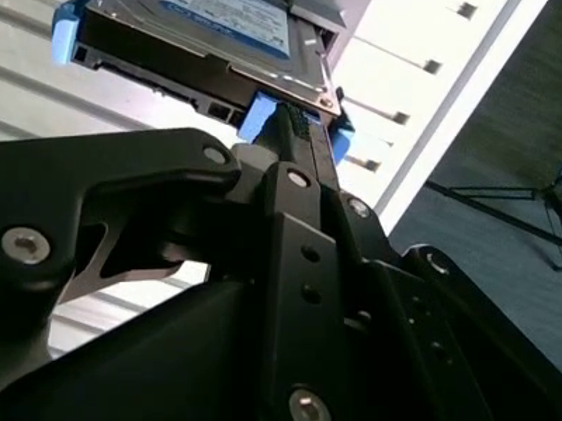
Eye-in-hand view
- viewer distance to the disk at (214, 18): 230 mm
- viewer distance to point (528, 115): 1259 mm
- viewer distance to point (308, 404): 67 mm
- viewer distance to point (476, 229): 1424 mm
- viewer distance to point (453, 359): 86 mm
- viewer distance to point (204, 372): 72 mm
